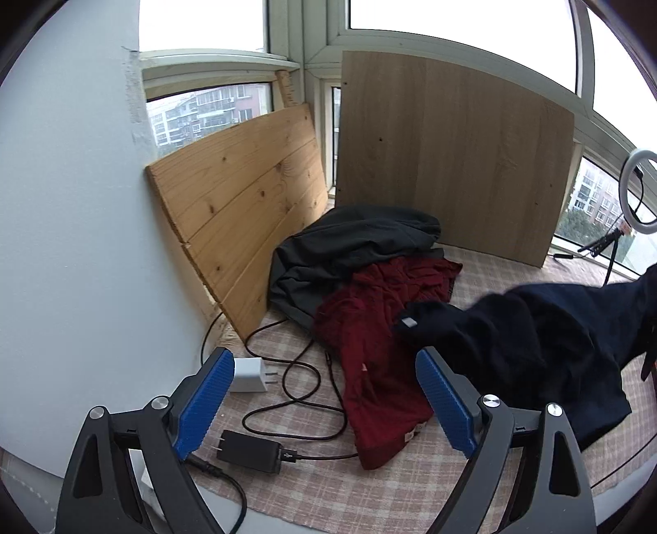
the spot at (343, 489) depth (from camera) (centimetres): 20.0
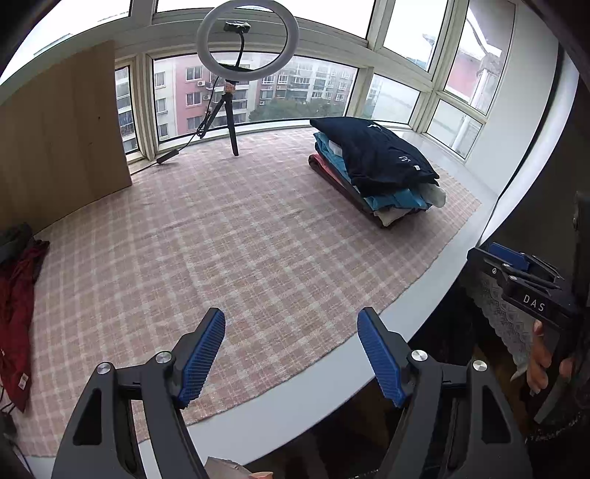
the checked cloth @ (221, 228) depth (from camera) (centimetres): 40.6
